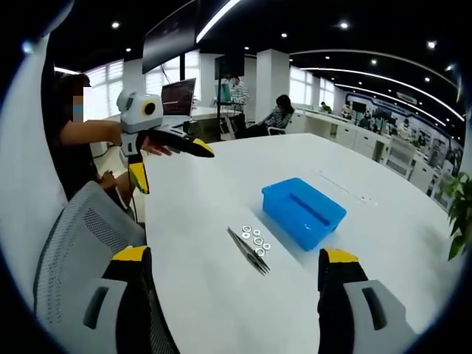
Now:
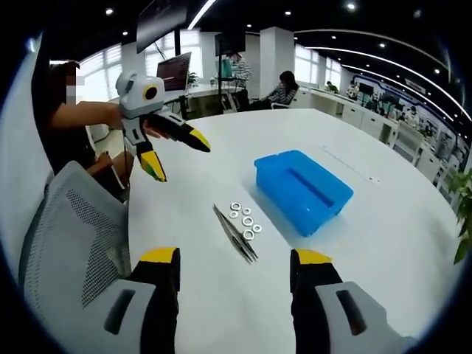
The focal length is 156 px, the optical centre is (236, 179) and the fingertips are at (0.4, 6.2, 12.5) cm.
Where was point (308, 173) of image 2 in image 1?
[307, 197]
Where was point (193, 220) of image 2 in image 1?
[207, 241]
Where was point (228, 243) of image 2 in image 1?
[244, 259]
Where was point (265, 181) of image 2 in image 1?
[270, 205]
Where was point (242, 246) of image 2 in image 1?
[256, 261]
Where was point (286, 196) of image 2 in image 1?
[290, 219]
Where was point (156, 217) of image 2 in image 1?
[173, 239]
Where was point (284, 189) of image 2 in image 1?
[288, 213]
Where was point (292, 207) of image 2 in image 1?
[294, 227]
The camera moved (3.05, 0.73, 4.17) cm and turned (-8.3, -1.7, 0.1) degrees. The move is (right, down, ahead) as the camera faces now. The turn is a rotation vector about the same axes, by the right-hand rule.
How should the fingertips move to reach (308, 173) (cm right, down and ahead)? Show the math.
Match in image 1: (307, 197)
Lens distortion: small
With the camera's turn undone = (307, 197) rotated by (8.3, 1.7, -0.1) degrees = (312, 174)
Parallax in x = 312 − 308 = 4 px, too small to triangulate
Estimated depth ≈ 31.3 cm
Right of the camera ≈ 15.5 cm
Down from the camera ≈ -1.3 cm
From the fingertips = (right, down, depth) − fingertips = (15.5, -1.3, 31.3) − (0.4, 6.2, 12.5) = (15.1, -7.5, 18.8) cm
If I closed now, would that point be between the fingertips? no
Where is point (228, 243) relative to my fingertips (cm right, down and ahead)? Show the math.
Match in image 1: (244, 259)
Lens distortion: small
With the camera's turn undone = (244, 259) rotated by (8.3, 1.7, -0.1) degrees = (248, 232)
Parallax in x = 248 − 228 = 20 px
Pixels from centre = 248 − 236 = 12 px
Depth = (focal length × move right − pixels from centre × move ahead) / parallax = (156 × 3.05 − 12 × 4.17) / 20 = (475.8 − 50.04) / 20 = 425.76 / 20 = 21.3 cm
Right of the camera ≈ -1.2 cm
Down from the camera ≈ 9.1 cm
From the fingertips = (right, down, depth) − fingertips = (-1.2, 9.1, 21.3) − (0.4, 6.2, 12.5) = (-1.6, 2.9, 8.8) cm
If I closed now, would that point be between the fingertips? no
